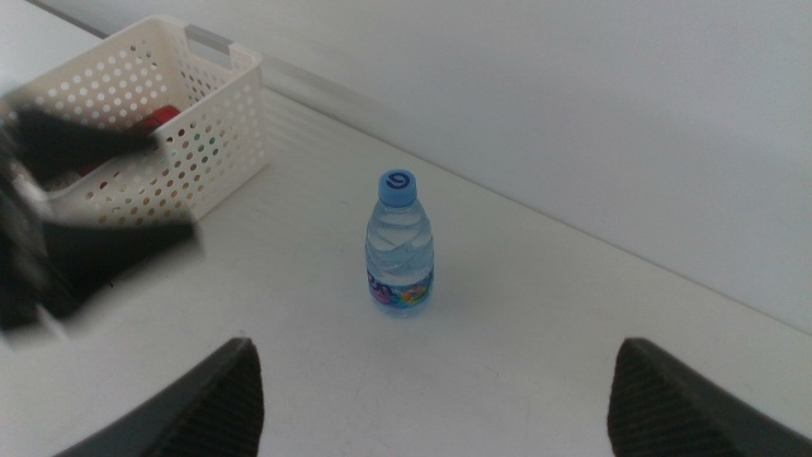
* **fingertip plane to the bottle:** 361 millimetres
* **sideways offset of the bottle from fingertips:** Left by 13 millimetres
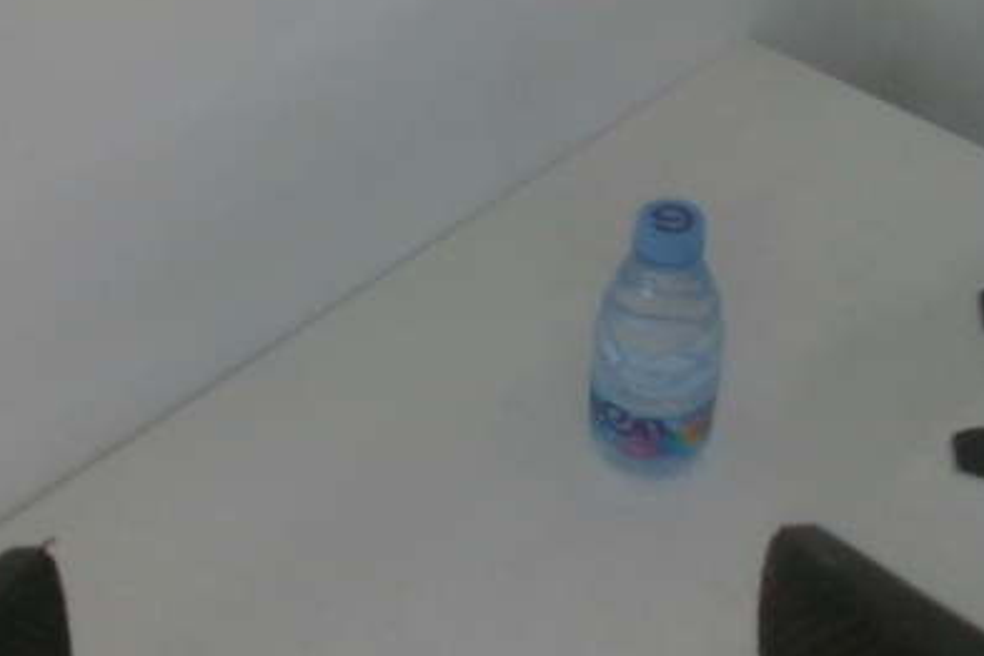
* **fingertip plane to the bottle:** 406 millimetres
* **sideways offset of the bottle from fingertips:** Right by 132 millimetres
